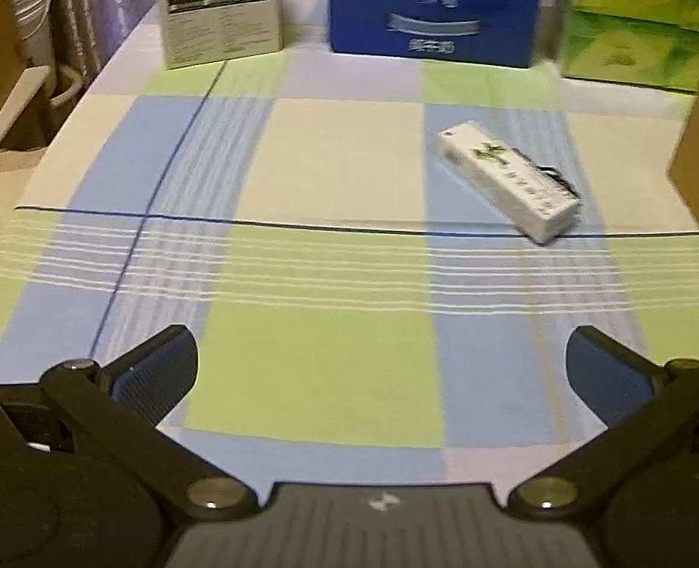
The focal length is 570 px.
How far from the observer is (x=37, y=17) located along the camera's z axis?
48.41 inches

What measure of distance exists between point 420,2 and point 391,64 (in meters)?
0.075

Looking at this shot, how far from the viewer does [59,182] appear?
1.455 ft

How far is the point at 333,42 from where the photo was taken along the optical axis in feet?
1.898

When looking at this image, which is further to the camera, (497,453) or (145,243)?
(145,243)

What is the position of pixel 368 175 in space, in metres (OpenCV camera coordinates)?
(0.015, -0.089, 0.457)

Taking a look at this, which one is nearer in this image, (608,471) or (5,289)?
(608,471)

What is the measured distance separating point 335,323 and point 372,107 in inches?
9.95

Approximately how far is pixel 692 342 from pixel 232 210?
0.356 meters

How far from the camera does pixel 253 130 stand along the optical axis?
0.493 meters

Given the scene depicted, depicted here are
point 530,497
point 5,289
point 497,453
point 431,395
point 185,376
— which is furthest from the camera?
point 5,289

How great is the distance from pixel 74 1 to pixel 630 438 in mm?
1765

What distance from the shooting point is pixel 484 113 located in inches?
20.44

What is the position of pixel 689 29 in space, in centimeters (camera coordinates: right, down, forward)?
(37.7, -26.9, 49.3)

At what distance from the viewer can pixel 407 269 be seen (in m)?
0.395

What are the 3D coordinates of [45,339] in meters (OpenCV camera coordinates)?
(-0.205, 0.044, 0.343)

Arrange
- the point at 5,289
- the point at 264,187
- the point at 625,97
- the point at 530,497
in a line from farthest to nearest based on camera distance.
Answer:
the point at 625,97 → the point at 264,187 → the point at 5,289 → the point at 530,497

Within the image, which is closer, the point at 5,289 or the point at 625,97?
the point at 5,289

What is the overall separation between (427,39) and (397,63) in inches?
1.64

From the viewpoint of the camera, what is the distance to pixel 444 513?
2.41 inches

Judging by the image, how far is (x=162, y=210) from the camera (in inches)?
16.78

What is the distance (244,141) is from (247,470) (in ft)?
0.980

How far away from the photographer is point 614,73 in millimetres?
552
